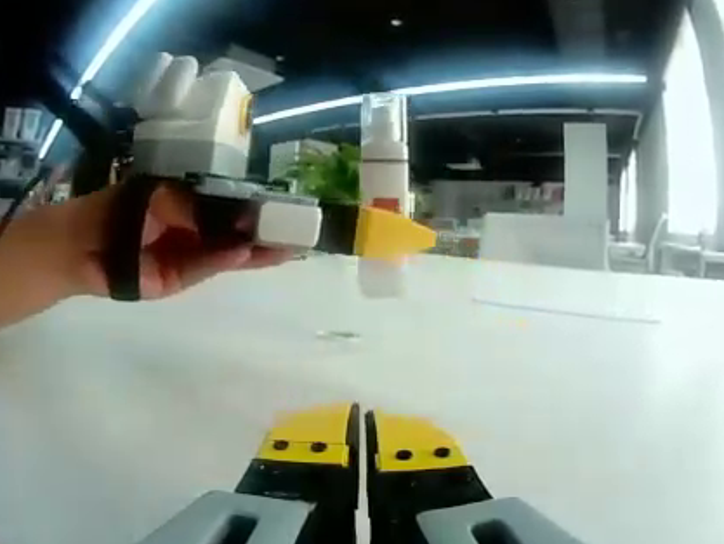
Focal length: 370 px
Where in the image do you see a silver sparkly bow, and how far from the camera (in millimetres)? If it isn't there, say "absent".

absent

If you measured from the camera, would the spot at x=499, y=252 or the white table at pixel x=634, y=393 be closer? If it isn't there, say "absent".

white table at pixel x=634, y=393

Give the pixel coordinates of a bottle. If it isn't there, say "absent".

x=384, y=174

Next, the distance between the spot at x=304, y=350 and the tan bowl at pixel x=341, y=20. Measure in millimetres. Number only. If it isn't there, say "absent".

absent

